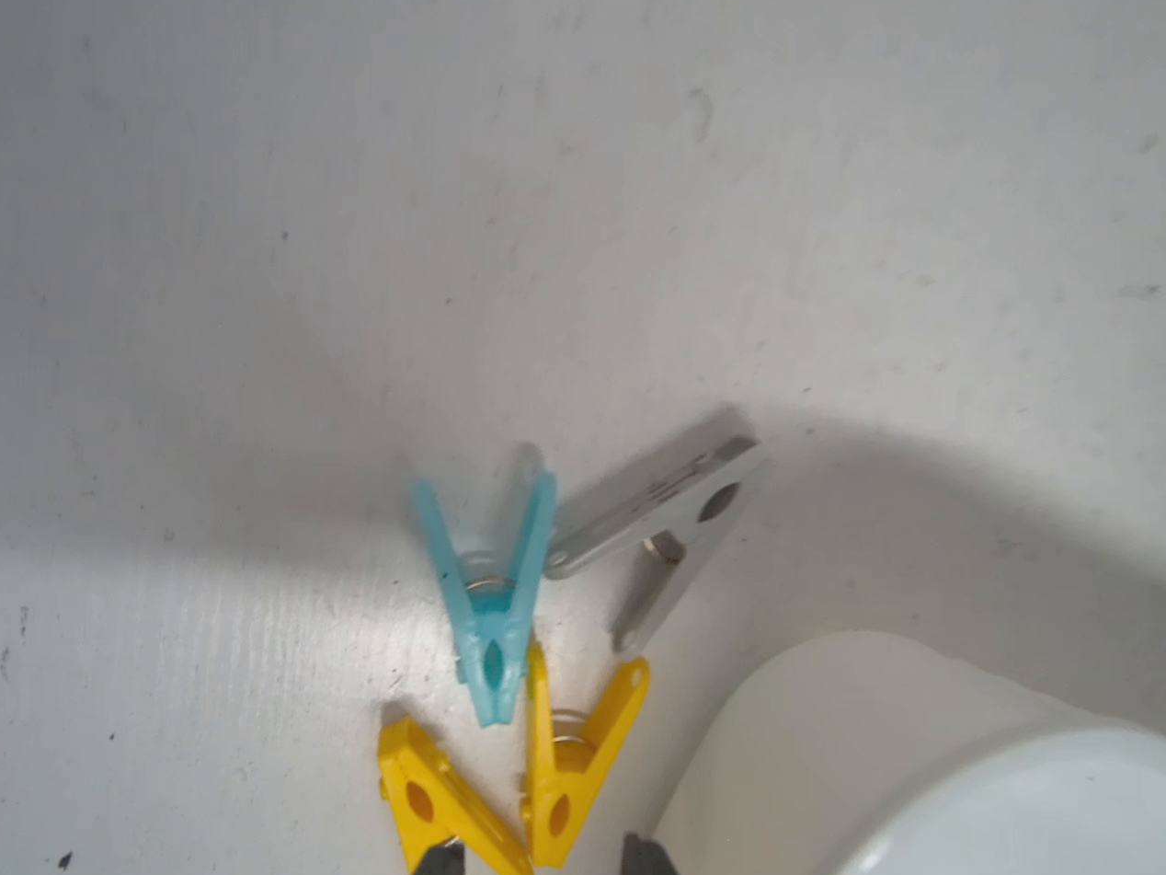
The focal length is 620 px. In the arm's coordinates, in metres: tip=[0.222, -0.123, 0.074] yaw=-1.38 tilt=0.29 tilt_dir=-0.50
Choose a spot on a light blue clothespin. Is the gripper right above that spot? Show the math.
Light blue clothespin: pixel (487, 608)
Going straight down, the gripper lands at: (456, 673)
Error right in the image ~ 0.008 m
Error up in the image ~ 0.014 m
Image right, in the arm's axes = (cos(yaw), sin(yaw)) = (cos(-1.38), sin(-1.38)) = (0.190, -0.982)
Image up, in the arm's axes = (-sin(yaw), cos(yaw)) = (0.982, 0.190)
Move = error right * image right + error up * image up = 0.008 * (0.190, -0.982) + 0.014 * (0.982, 0.190) = (0.015, -0.005) m
Target = tip + move = (0.222, -0.123) + (0.015, -0.005) = (0.237, -0.128) m
Length of the move = sqrt(0.015**2 + (-0.005)**2) = 0.016 m
Lined up (within 0.02 m)? 0.016 < 0.02, so yes
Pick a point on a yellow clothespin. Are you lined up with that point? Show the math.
Yellow clothespin: pixel (438, 807)
Going straight down, the gripper lands at: (456, 673)
Error right in the image ~ -0.005 m
Error up in the image ~ -0.036 m
Image right, in the arm's axes = (cos(yaw), sin(yaw)) = (cos(-1.38), sin(-1.38)) = (0.190, -0.982)
Image up, in the arm's axes = (-sin(yaw), cos(yaw)) = (0.982, 0.190)
Move = error right * image right + error up * image up = -0.005 * (0.190, -0.982) + (-0.036) * (0.982, 0.190) = (-0.036, -0.002) m
Target = tip + move = (0.222, -0.123) + (-0.036, -0.002) = (0.186, -0.125) m
Length of the move = sqrt((-0.036)**2 + (-0.002)**2) = 0.036 m
Lined up (within 0.02 m)? 0.036 >= 0.02, so no
